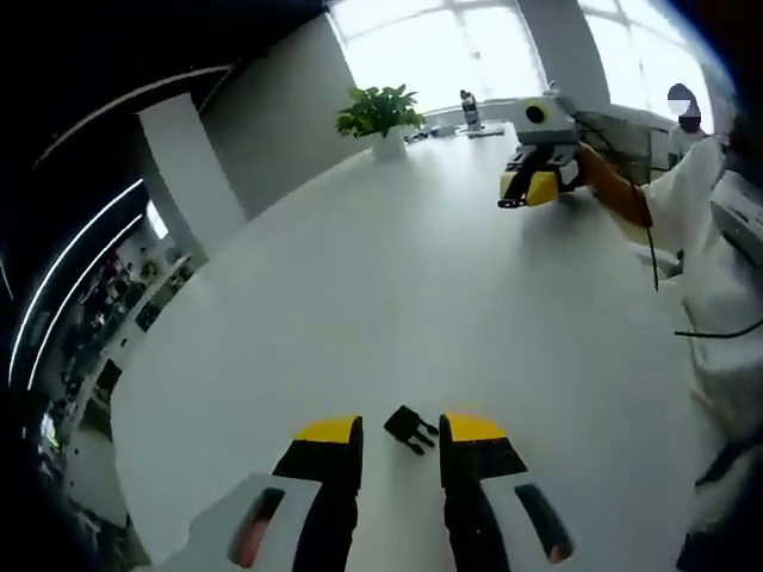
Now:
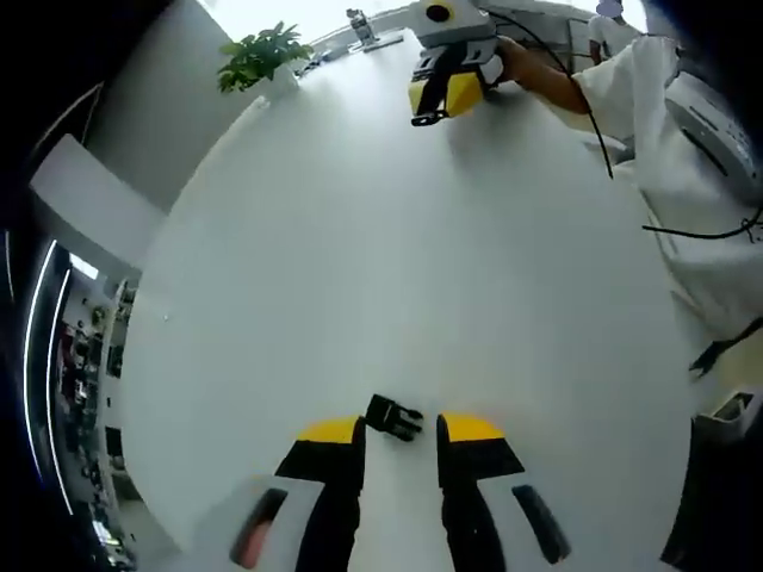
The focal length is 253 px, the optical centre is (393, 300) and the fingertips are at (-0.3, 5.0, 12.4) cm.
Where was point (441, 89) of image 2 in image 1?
[526, 182]
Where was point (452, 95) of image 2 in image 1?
[533, 188]
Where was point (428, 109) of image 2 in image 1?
[513, 196]
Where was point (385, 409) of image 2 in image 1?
[407, 420]
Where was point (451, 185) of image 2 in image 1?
[514, 263]
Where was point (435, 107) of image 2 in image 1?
[519, 196]
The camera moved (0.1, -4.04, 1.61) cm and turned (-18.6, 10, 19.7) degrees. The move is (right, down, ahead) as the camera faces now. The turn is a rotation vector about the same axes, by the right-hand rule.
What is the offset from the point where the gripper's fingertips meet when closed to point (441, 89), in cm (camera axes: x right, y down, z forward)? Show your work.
Match in image 1: (526, 182)
Lens distortion: too large to triangulate
Depth by eye ≈ 16.3 cm
Right of the camera ≈ 4.3 cm
Down from the camera ≈ -18.7 cm
Offset = (right, down, depth) − fingertips = (4.3, -18.7, 16.3) − (-0.3, 5.0, 12.4) = (4.6, -23.7, 3.9) cm
If I closed now, would that point be between the fingertips? no
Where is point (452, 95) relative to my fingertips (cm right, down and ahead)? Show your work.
Match in image 1: (533, 188)
Lens distortion: too large to triangulate
Depth by eye ≈ 14.0 cm
Right of the camera ≈ 4.5 cm
Down from the camera ≈ -15.4 cm
Offset = (right, down, depth) − fingertips = (4.5, -15.4, 14.0) − (-0.3, 5.0, 12.4) = (4.8, -20.4, 1.6) cm
If I closed now, would that point be between the fingertips? no
